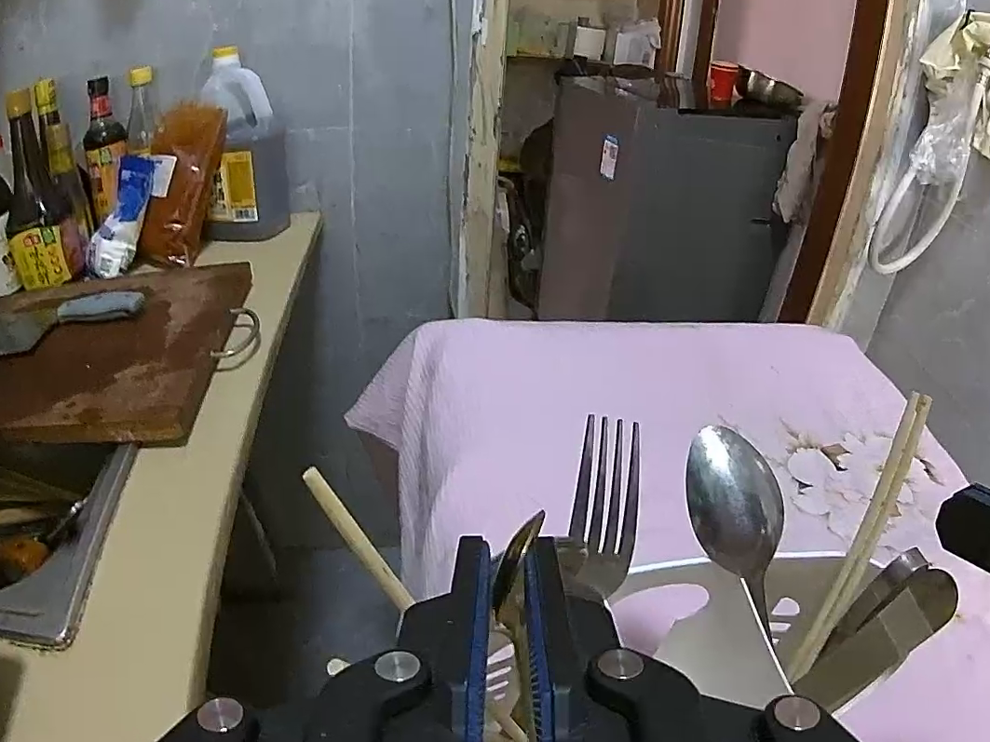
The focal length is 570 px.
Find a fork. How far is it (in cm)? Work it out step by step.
Position in the image: (604, 517)
Edge pixels: (572, 502), (637, 514)
Size in pixels = √((637 − 572)² + (514 − 502)²) = 66 px
True size ≈ 2.2 cm
Depth = focal length × true size ÷ size in pixels = 570 × 2.2 ÷ 66 = 19.0 cm
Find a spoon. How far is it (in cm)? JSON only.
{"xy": [734, 500], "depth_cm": 19.3}
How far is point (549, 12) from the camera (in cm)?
170.1
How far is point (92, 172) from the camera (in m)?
0.568
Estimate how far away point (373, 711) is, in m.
0.066
